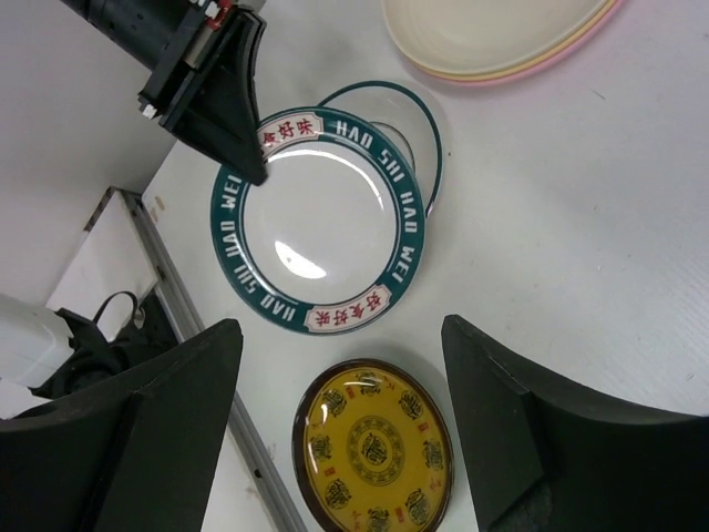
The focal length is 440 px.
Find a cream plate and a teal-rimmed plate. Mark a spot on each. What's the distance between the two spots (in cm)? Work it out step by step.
Cream plate: at (461, 38), depth ≈ 36.5 cm
Teal-rimmed plate: at (318, 246), depth ≈ 35.6 cm
Difference across the image ≈ 21.2 cm
Depth difference = 36.5 − 35.6 = 0.9 cm
Distance = √(difference across the image² + depth difference²) = √(21.2² + 0.9²) = 21.2 cm
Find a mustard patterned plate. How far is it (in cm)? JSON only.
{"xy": [372, 454], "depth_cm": 35.8}
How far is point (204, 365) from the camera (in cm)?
11.3
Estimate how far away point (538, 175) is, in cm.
32.1
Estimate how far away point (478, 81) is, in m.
0.331
